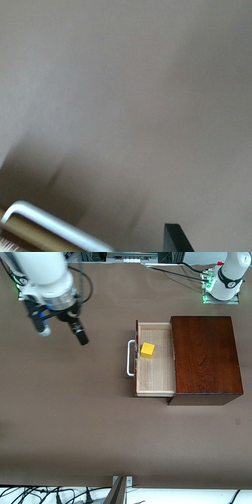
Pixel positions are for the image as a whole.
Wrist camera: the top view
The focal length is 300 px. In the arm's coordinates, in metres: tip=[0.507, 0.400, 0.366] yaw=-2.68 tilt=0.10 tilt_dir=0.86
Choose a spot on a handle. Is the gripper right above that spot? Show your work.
Handle: at (61, 228)
Going straight down, the gripper lands at: (109, 122)
Offset right in the picture ≈ -0.060 m
Offset up in the picture ≈ -0.124 m
Picture right, in the arm's axes = (cos(yaw), sin(yaw)) = (cos(-2.68), sin(-2.68)) = (-0.895, -0.445)
Picture up, in the arm's axes = (-sin(yaw), cos(yaw)) = (0.445, -0.895)
Move = offset right · picture right + offset up · picture up = -0.060 · (-0.895, -0.445) + (-0.124) · (0.445, -0.895) = (-0.001, 0.138) m
Target = tip + move = (0.507, 0.400) + (-0.001, 0.138) = (0.506, 0.538) m
Distance to move = √((-0.001)² + 0.138²) = 0.138 m
Lined up (within 0.02 m)? 0.138 ≥ 0.02, so no
